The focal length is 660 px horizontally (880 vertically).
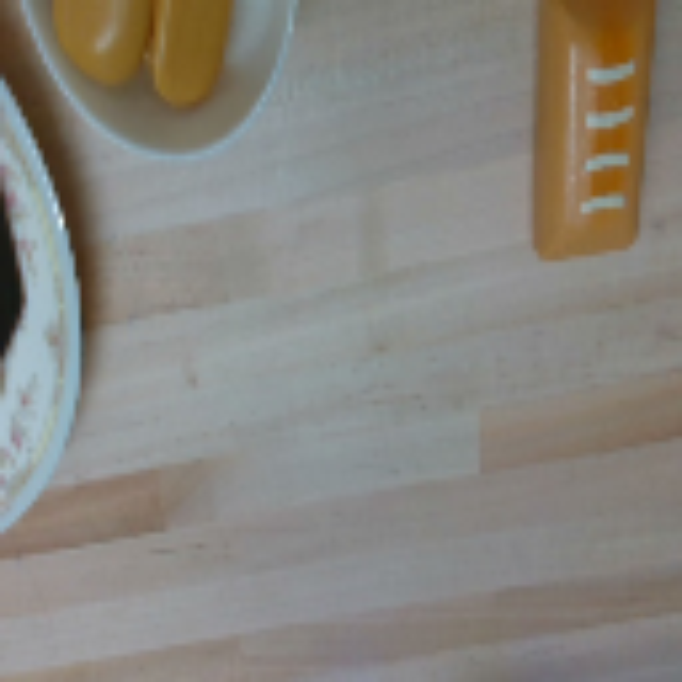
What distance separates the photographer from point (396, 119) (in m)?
0.321

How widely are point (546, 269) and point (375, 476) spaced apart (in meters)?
0.135

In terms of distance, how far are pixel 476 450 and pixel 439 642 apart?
11.9 centimetres

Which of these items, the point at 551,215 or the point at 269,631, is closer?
the point at 551,215

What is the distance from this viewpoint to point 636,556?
42.4 cm

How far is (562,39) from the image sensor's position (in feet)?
0.955

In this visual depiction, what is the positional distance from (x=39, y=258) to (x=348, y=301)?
6.15 inches

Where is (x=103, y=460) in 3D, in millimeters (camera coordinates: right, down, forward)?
(-141, 54, 392)

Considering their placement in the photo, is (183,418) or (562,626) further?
(562,626)

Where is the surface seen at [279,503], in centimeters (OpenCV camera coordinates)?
(-3.8, 7.6, 40.5)

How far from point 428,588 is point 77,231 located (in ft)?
0.882

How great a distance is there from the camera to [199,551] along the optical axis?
0.418 metres

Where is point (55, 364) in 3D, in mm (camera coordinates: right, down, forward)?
(-150, 10, 348)

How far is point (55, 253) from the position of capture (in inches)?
12.77

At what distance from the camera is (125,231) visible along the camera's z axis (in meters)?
0.340

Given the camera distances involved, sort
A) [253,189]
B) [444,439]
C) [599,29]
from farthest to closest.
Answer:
[444,439] > [253,189] > [599,29]

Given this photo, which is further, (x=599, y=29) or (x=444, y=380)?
(x=444, y=380)

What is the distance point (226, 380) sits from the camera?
0.373 meters

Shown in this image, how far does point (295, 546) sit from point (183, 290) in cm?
14.6

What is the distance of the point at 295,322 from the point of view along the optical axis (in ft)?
1.182

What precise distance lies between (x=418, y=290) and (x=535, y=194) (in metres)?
0.070

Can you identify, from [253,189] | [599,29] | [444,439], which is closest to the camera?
[599,29]

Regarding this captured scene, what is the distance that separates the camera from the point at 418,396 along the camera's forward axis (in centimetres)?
37.9
